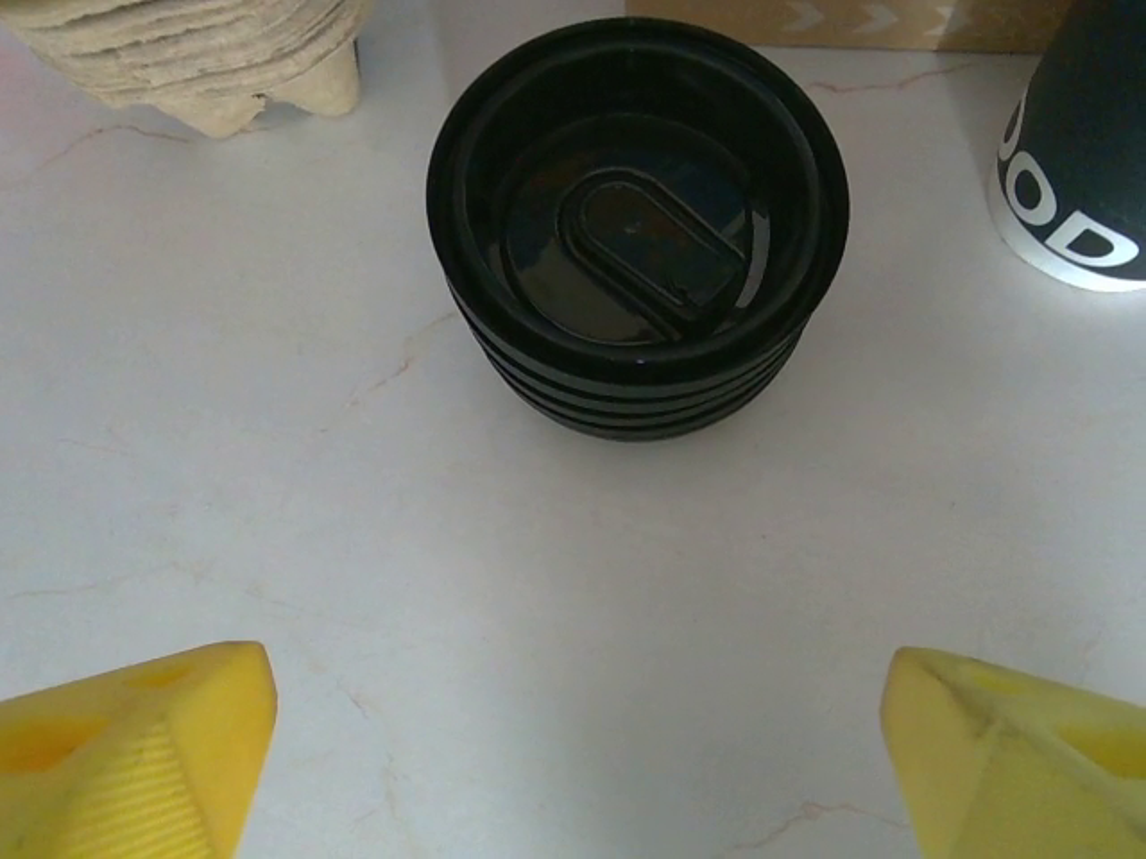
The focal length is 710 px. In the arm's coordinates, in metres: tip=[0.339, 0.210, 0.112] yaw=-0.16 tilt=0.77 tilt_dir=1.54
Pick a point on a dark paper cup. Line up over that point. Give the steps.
Dark paper cup: at (1077, 161)
Spot straight below the gripper: (619, 661)
Offset right in the picture ≈ 0.110 m
Offset up in the picture ≈ 0.113 m
Picture right, in the arm's axes = (cos(yaw), sin(yaw)) = (cos(-0.16), sin(-0.16)) = (0.987, -0.159)
Picture up, in the arm's axes = (-sin(yaw), cos(yaw)) = (0.159, 0.987)
Move = offset right × picture right + offset up × picture up = 0.110 × (0.987, -0.159) + 0.113 × (0.159, 0.987) = (0.127, 0.094) m
New position = tip + move = (0.339, 0.210) + (0.127, 0.094) = (0.466, 0.304) m
Length of the move = √(0.127² + 0.094²) = 0.158 m
Lined up already (within 0.02 m)? 0.158 ≥ 0.02, so no
